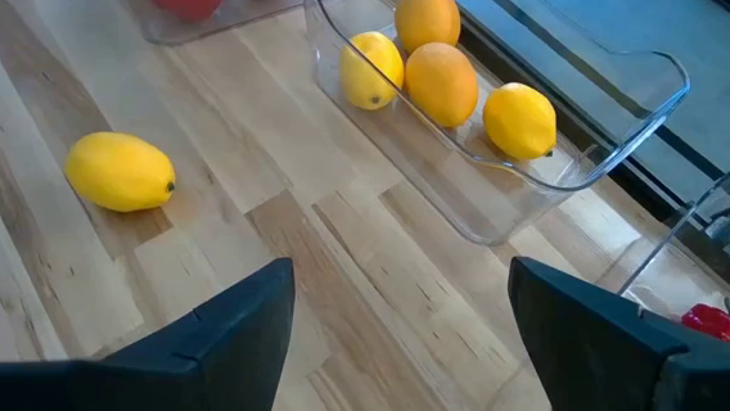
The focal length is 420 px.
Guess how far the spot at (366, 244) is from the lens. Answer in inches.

Close to 12.1 in.

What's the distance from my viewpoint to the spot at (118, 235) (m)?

That's 0.287 m.

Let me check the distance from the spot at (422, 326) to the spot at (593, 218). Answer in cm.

Roughly 17.6 cm.

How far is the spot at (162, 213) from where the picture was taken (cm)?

Roughly 29.9 cm.

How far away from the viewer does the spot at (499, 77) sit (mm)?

I'd say 400 mm.

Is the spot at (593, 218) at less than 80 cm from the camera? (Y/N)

Y

